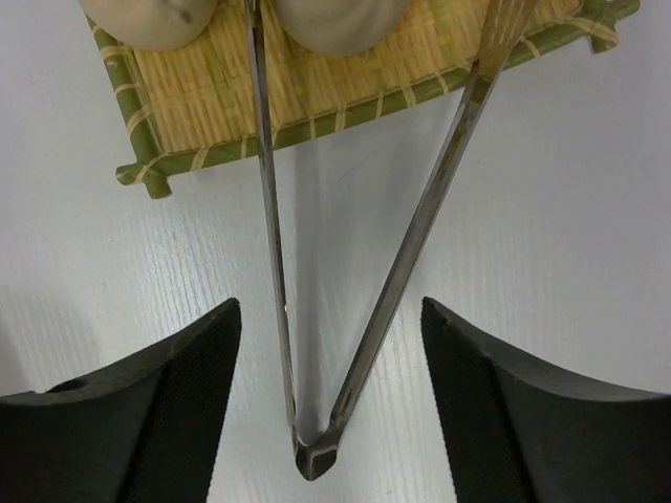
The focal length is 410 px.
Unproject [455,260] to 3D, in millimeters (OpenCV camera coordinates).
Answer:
(63, 4, 213)

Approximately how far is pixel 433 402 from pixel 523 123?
155 mm

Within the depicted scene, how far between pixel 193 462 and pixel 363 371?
0.134m

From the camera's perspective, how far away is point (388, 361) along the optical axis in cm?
22.4

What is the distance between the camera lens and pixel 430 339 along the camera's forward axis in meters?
0.140

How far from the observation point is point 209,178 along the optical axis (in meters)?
0.203

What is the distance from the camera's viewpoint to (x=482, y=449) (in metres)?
0.092

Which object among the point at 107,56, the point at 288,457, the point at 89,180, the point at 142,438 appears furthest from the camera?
the point at 288,457

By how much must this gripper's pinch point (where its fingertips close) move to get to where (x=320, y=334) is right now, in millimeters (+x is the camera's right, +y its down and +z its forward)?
(-5, 23, 71)

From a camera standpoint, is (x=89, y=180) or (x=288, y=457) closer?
(x=89, y=180)

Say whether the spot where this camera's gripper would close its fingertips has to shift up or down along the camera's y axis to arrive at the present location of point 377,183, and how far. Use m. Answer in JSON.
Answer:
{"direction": "up", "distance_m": 0.055}

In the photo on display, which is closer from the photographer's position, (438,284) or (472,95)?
(472,95)

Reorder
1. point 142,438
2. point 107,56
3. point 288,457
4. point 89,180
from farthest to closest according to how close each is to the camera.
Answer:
point 288,457
point 89,180
point 107,56
point 142,438

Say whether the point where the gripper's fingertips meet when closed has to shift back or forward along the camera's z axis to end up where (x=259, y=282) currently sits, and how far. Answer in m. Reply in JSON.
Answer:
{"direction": "forward", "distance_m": 0.065}

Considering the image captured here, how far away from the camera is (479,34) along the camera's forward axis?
18.3 centimetres

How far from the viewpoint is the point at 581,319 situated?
0.723 ft

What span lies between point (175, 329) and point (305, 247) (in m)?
0.083

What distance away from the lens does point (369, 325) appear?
220mm

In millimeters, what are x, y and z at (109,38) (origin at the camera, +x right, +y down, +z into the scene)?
(-100, -95, 181)

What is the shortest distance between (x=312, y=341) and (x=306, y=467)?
0.257 ft

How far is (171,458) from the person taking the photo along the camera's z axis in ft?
0.292

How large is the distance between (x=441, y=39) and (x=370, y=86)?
0.125ft

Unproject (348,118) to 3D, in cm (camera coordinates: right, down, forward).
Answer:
(0.7, -6.2, 19.0)

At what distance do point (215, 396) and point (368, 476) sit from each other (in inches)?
6.15

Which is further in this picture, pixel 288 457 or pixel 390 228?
pixel 288 457

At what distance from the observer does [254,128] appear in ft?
0.623

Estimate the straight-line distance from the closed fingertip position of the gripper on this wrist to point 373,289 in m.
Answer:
0.071
